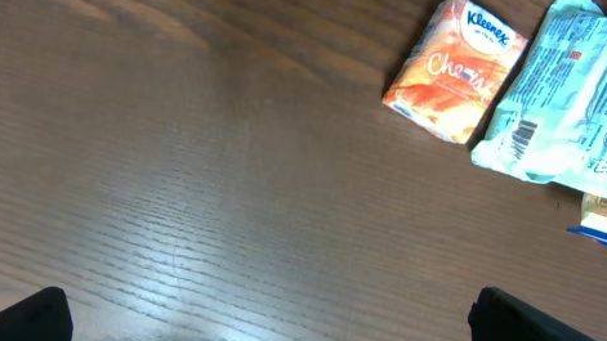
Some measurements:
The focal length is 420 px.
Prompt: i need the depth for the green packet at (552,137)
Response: The camera is 0.244 meters from the green packet at (552,137).

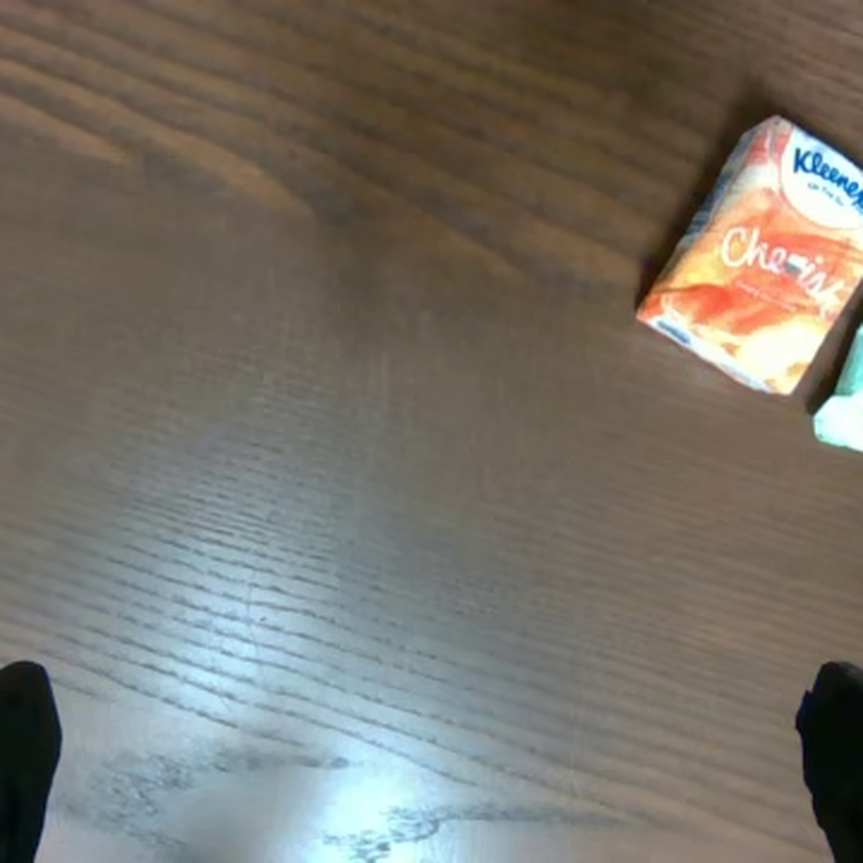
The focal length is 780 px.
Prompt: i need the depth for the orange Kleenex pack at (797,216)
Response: The camera is 0.239 meters from the orange Kleenex pack at (797,216).

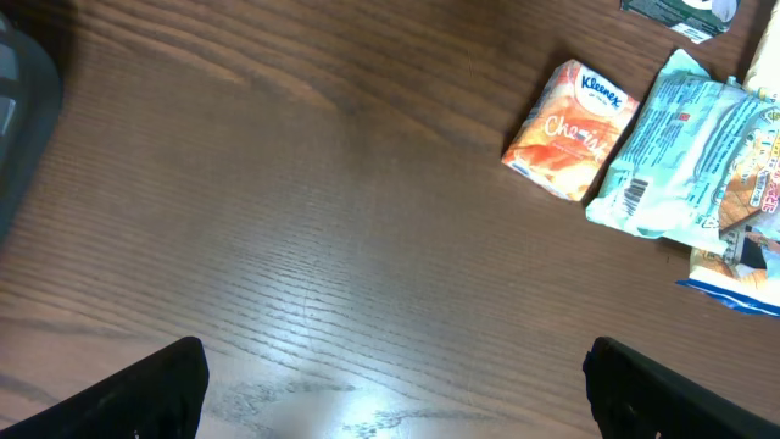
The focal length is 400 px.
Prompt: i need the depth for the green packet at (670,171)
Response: The camera is 0.240 meters from the green packet at (670,171).

